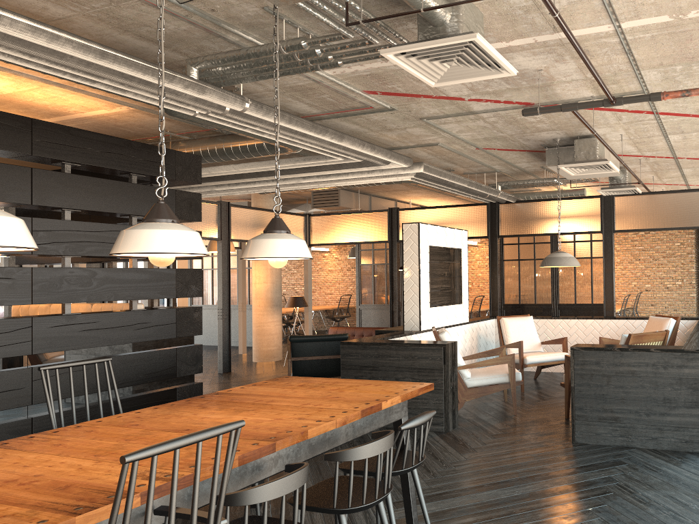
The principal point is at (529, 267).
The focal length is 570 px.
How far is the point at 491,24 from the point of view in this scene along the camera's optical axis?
3.73m

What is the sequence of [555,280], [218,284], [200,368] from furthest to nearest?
[555,280] > [218,284] > [200,368]

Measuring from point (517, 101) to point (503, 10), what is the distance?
5.99ft

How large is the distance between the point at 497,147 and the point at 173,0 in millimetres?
4273

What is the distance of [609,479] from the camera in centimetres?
398

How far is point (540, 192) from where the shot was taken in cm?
1018

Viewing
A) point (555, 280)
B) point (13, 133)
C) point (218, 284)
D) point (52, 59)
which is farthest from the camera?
point (555, 280)

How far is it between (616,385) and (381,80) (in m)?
3.22

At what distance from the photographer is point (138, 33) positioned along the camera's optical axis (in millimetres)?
3770

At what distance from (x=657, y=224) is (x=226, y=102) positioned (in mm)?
6337

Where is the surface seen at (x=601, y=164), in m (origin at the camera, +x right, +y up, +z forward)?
(0.82, 1.18, 6.53)

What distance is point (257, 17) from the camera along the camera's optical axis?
11.7 ft

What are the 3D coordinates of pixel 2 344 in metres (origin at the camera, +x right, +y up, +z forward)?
(-3.90, -0.57, 4.20)

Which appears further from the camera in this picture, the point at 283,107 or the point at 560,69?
the point at 283,107

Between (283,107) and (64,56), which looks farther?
(283,107)

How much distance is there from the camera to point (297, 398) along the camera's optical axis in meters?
3.12

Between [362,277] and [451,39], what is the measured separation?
30.7 ft

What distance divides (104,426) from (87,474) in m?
0.78

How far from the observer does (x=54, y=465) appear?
2036 millimetres

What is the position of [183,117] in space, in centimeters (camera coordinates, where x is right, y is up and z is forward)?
(-274, 119, 450)

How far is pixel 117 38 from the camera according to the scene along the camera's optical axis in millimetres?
3836

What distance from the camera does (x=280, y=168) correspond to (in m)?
6.45

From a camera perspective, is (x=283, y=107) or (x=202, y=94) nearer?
(x=202, y=94)
